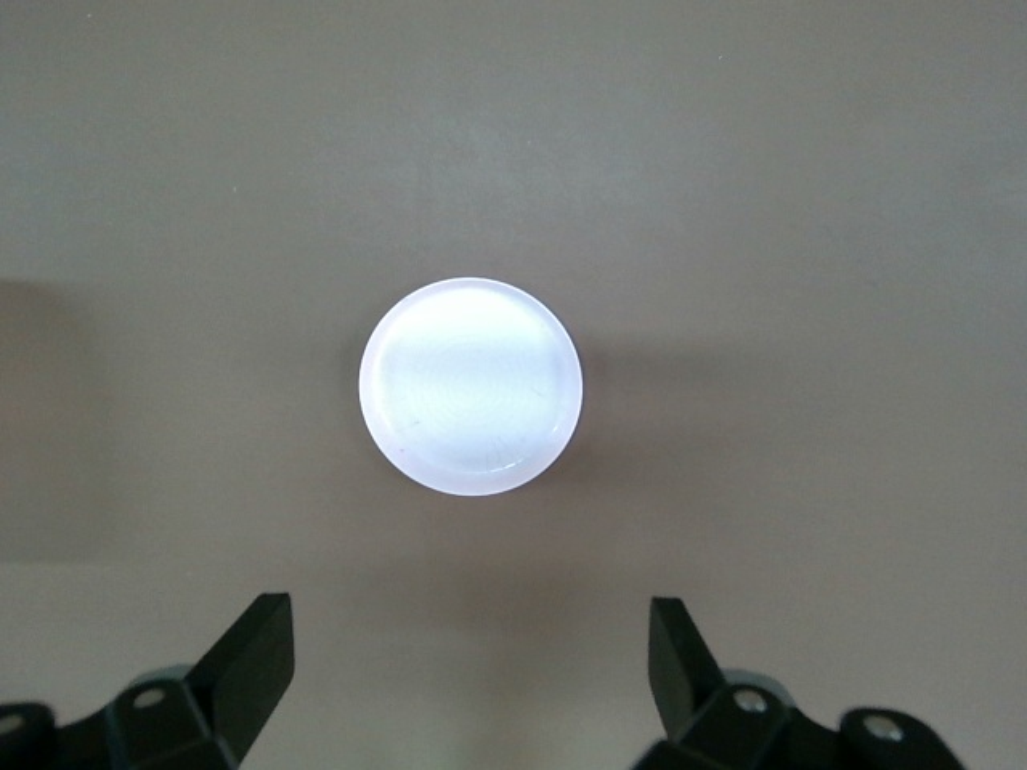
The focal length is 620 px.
width of the white plate?
[A] 18.5 cm
[B] 37.9 cm
[C] 4.4 cm
[D] 9.0 cm
A
Estimate depth: the white plate.
[A] 37.5 cm
[B] 73.8 cm
[C] 52.6 cm
C
